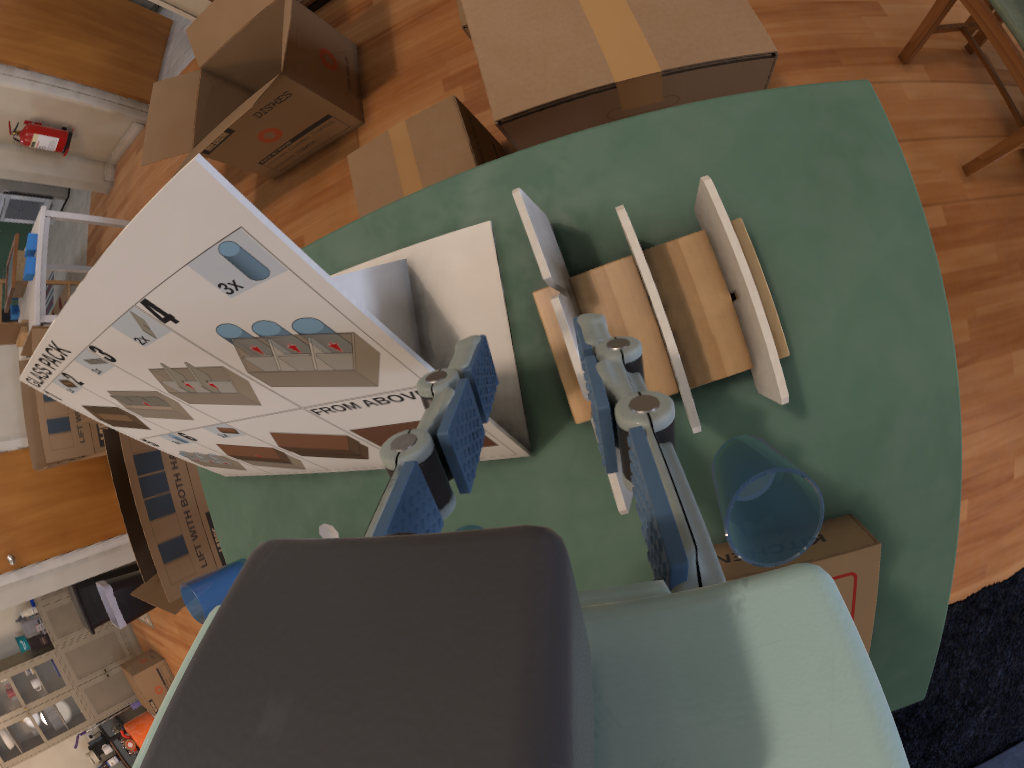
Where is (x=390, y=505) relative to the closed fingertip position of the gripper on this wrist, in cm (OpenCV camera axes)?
(-3.7, 3.3, -7.2)

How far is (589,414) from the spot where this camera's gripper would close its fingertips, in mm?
146

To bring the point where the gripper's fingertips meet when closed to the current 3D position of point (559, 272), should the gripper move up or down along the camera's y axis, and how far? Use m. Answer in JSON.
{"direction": "up", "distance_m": 0.070}

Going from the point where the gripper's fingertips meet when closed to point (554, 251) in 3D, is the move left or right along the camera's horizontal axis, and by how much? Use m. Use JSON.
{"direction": "right", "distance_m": 0.021}

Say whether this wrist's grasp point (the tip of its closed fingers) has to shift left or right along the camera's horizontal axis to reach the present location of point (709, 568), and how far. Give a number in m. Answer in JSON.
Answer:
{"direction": "right", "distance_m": 0.028}

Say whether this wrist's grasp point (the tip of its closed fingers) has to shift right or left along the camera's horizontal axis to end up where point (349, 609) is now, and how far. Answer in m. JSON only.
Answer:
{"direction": "left", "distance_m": 0.020}

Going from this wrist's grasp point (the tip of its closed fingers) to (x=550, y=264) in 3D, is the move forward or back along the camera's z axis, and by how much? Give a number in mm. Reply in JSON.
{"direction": "forward", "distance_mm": 93}

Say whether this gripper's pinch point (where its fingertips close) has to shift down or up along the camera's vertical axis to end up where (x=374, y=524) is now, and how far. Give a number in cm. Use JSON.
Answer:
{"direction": "down", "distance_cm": 3.7}

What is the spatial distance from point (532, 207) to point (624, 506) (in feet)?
0.651

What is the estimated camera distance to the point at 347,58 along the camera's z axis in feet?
3.960

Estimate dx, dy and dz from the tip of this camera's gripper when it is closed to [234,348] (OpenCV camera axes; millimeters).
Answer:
(-154, -14, 28)

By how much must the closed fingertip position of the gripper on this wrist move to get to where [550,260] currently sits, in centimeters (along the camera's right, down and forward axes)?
(1.6, -7.3, 9.8)

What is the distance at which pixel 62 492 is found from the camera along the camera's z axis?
1578 mm

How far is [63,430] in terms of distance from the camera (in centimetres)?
102.8

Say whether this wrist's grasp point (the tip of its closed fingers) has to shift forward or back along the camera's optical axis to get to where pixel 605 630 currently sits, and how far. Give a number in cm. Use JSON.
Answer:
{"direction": "back", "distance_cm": 12.9}

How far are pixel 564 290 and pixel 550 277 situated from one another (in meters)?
0.037

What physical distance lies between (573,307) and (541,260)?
0.159 ft

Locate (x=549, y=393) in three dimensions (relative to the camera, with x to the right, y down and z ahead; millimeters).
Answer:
(29, 7, 343)

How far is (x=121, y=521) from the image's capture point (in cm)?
192.4

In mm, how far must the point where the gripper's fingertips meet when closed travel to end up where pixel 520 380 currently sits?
178
